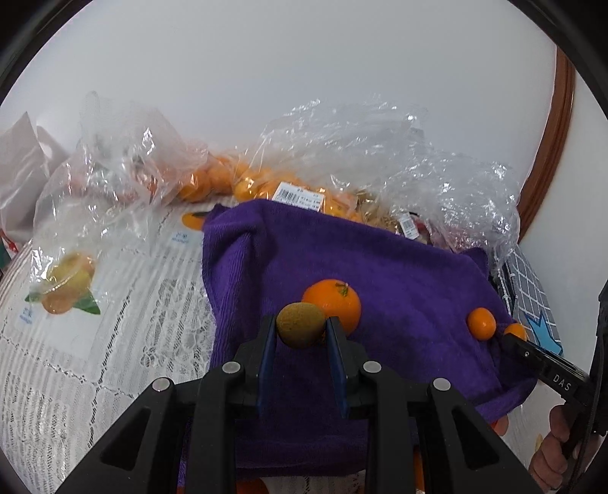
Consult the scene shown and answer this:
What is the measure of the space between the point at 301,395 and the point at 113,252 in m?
0.193

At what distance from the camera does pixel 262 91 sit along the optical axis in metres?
0.268

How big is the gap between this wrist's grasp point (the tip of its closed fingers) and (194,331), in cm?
7.2

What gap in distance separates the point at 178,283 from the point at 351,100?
34.4 centimetres

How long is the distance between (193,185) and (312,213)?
13.6 cm

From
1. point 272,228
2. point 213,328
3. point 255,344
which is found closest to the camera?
point 255,344

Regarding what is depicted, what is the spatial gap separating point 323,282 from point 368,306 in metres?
0.067

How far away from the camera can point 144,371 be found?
0.107m

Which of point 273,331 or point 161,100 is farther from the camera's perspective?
point 161,100

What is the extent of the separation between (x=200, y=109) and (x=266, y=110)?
10.2 cm

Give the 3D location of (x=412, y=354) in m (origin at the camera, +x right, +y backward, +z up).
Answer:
(0.095, -0.171, -0.078)

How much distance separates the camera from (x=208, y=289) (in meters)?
0.157

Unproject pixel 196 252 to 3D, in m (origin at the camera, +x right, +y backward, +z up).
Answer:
(-0.093, -0.194, 0.009)

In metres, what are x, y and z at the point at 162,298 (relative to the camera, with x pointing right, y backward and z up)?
(-0.101, -0.149, -0.026)

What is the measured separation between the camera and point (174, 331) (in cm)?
13.5

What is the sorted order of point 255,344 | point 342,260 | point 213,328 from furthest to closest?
point 342,260
point 213,328
point 255,344

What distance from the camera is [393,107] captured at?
8.33 inches

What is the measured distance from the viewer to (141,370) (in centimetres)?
10.6

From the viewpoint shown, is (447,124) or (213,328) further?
(447,124)

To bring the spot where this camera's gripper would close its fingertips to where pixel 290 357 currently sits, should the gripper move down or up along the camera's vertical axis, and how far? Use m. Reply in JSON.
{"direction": "down", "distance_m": 0.027}

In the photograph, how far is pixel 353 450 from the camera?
8.0cm

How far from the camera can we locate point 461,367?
17.1 cm

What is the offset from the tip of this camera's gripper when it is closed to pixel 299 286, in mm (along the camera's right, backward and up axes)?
(-1, -65, 15)

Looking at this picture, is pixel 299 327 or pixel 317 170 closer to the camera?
pixel 299 327

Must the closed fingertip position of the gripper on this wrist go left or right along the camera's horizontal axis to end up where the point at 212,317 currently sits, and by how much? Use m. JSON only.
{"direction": "left", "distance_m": 0.061}

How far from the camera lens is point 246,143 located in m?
0.286

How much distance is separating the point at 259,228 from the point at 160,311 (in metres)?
0.099
